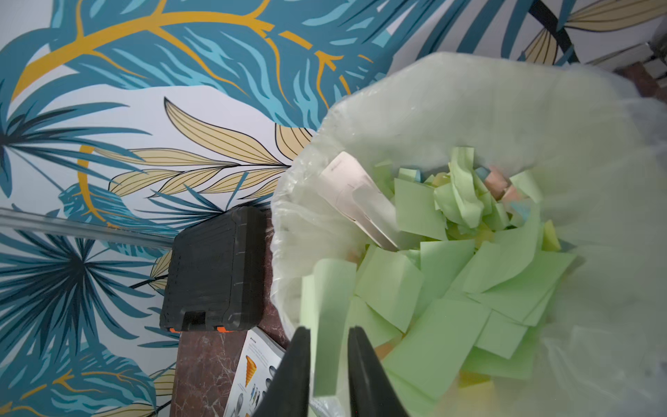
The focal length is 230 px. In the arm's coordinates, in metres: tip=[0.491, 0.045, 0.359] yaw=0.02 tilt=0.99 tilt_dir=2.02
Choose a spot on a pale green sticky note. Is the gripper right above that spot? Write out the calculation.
Pale green sticky note: pixel (420, 220)
Spot straight below the gripper: (409, 326)
Gap right in the picture ≈ 0.016 m
Gap up in the picture ≈ 0.086 m
Picture right, in the arm's axes = (cos(yaw), sin(yaw)) = (cos(0.02), sin(0.02)) = (1.000, 0.020)
Picture up, in the arm's axes = (-sin(yaw), cos(yaw)) = (-0.020, 1.000)
Move = gap right × picture right + gap up × picture up = 0.016 × (1.000, 0.020) + 0.086 × (-0.020, 1.000) = (0.014, 0.086) m
New position = tip + move = (0.491, 0.045) + (0.014, 0.086) = (0.505, 0.131) m
Length of the move = √(0.014² + 0.086²) = 0.087 m
Lined up (within 0.02 m)? 0.087 ≥ 0.02, so no
